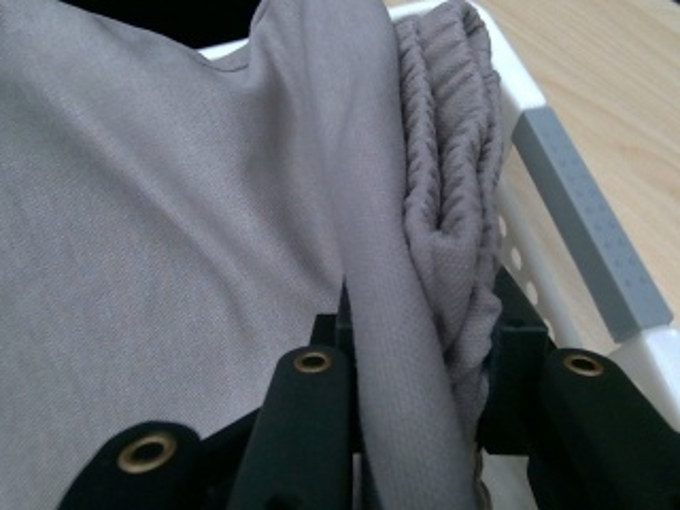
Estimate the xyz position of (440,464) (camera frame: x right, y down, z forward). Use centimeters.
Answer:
(1.4, 2.8, 6.1)

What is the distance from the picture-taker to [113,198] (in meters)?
0.20

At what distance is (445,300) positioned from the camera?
7.9 centimetres

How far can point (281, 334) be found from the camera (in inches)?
7.00

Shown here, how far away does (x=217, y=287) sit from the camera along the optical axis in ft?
0.60

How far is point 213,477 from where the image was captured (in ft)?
0.21

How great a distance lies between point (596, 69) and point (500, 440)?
26.4cm

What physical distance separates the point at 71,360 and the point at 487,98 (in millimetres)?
175

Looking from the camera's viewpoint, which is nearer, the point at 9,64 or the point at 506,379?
the point at 506,379

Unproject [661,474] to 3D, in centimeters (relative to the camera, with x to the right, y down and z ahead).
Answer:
(3.5, 2.4, 4.7)

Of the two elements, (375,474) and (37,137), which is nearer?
(375,474)

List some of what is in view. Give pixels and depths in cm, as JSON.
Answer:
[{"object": "grey handle strip", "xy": [591, 228], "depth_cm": 12.4}]

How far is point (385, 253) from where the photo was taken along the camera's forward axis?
0.08m

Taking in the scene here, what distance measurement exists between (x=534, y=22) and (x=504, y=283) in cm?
26.6

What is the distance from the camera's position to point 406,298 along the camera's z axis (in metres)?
0.07

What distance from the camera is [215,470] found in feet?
0.21

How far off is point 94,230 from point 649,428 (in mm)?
200
